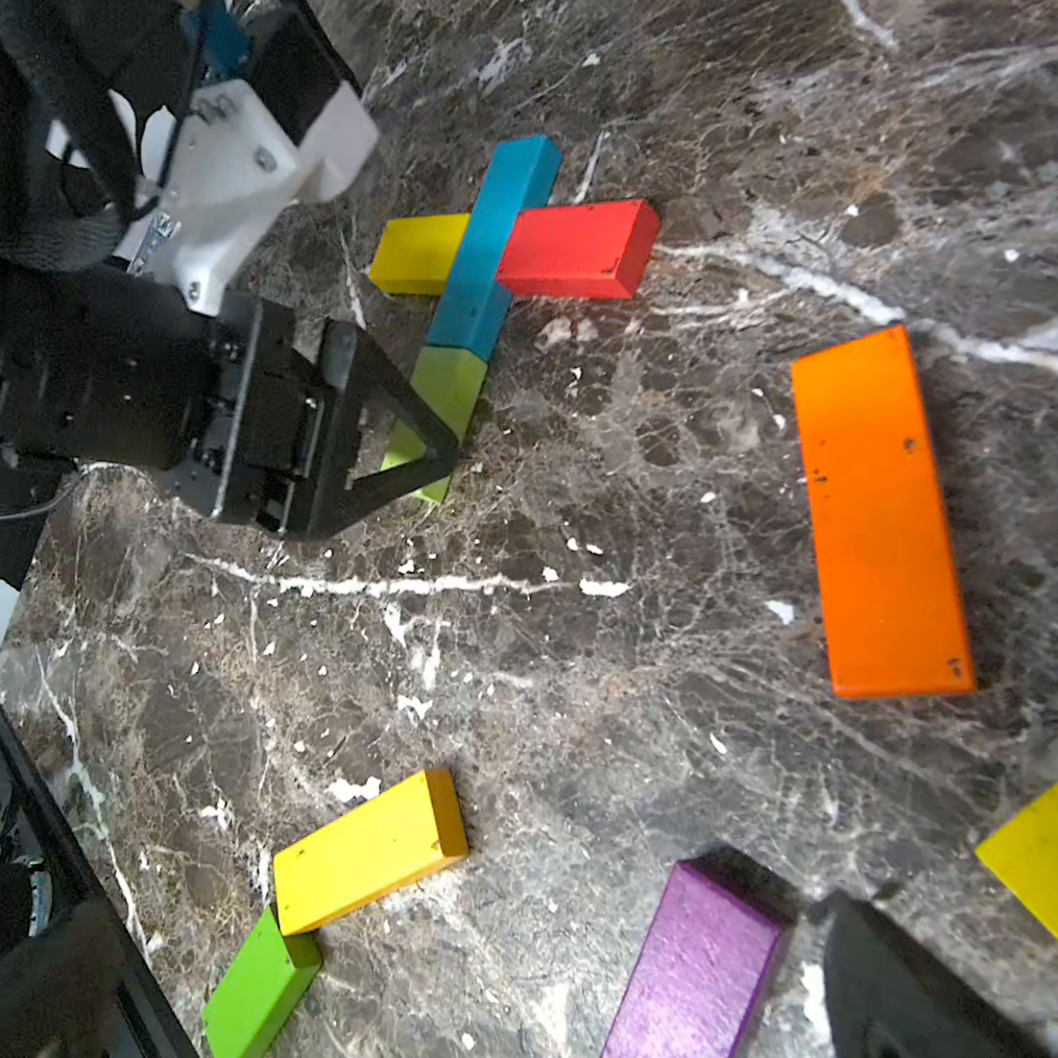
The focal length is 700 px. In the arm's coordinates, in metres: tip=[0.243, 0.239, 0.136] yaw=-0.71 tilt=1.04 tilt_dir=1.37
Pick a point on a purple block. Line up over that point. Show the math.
Purple block: pixel (693, 995)
Going straight down, the gripper lands at: (748, 905)
Offset right in the image: about -0.017 m
Offset up in the image: about -0.020 m
Image right, in the arm's axes = (cos(yaw), sin(yaw)) = (cos(-0.71), sin(-0.71)) = (0.758, -0.652)
Image up, in the arm's axes = (-sin(yaw), cos(yaw)) = (0.652, 0.758)
Move = offset right * image right + offset up * image up = -0.017 * (0.758, -0.652) + (-0.020) * (0.652, 0.758) = (-0.026, -0.004) m
Goal = tip + move = (0.243, 0.239) + (-0.026, -0.004) = (0.217, 0.235) m
Length of the move = sqrt((-0.026)^2 + (-0.004)^2) = 0.026 m
Lined up before moving (within 0.02 m)? 0.026 >= 0.02, so no
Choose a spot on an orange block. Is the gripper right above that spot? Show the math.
Orange block: pixel (879, 515)
Going straight down, the gripper lands at: (748, 905)
Offset right in the image: about 0.046 m
Offset up in the image: about 0.084 m
Image right, in the arm's axes = (cos(yaw), sin(yaw)) = (cos(-0.71), sin(-0.71)) = (0.758, -0.652)
Image up, in the arm's axes = (-sin(yaw), cos(yaw)) = (0.652, 0.758)
Move = offset right * image right + offset up * image up = 0.046 * (0.758, -0.652) + 0.084 * (0.652, 0.758) = (0.090, 0.034) m
Goal = tip + move = (0.243, 0.239) + (0.090, 0.034) = (0.333, 0.273) m
Length of the move = sqrt(0.090^2 + 0.034^2) = 0.096 m
Lined up (within 0.02 m)? 0.096 >= 0.02, so no
